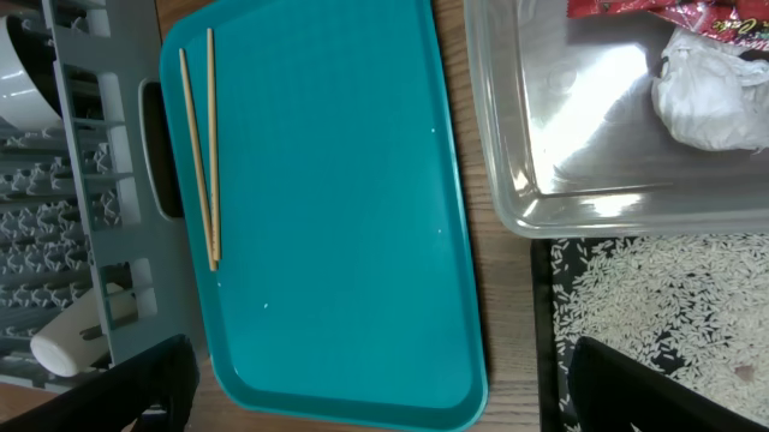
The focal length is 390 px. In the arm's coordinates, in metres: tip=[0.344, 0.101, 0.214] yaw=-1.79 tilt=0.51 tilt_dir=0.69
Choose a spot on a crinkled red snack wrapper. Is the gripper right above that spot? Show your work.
Crinkled red snack wrapper: pixel (733, 22)
Spot straight below the gripper: (501, 229)
Offset right in the image ≈ 0.113 m
Offset up in the image ≈ 0.118 m
Image right, in the arm's axes = (cos(yaw), sin(yaw)) = (cos(-1.79), sin(-1.79)) = (-0.217, -0.976)
Image up, in the arm's axes = (-sin(yaw), cos(yaw)) = (0.976, -0.217)
Move = offset right × image right + offset up × image up = 0.113 × (-0.217, -0.976) + 0.118 × (0.976, -0.217) = (0.091, -0.136) m
New position = tip + move = (0.344, 0.101) + (0.091, -0.136) = (0.435, -0.035) m
Length of the move = √(0.091² + (-0.136)²) = 0.164 m
Lined up (within 0.02 m)? 0.164 ≥ 0.02, so no
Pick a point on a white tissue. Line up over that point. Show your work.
White tissue: pixel (711, 88)
Spot straight below the gripper: (501, 229)
Offset right in the image ≈ 0.109 m
Offset up in the image ≈ 0.089 m
Image right, in the arm's axes = (cos(yaw), sin(yaw)) = (cos(-1.79), sin(-1.79)) = (-0.217, -0.976)
Image up, in the arm's axes = (-sin(yaw), cos(yaw)) = (0.976, -0.217)
Move = offset right × image right + offset up × image up = 0.109 × (-0.217, -0.976) + 0.089 × (0.976, -0.217) = (0.063, -0.126) m
New position = tip + move = (0.344, 0.101) + (0.063, -0.126) = (0.407, -0.025) m
Length of the move = √(0.063² + (-0.126)²) = 0.141 m
Already lined up (within 0.02 m)? 0.141 ≥ 0.02, so no
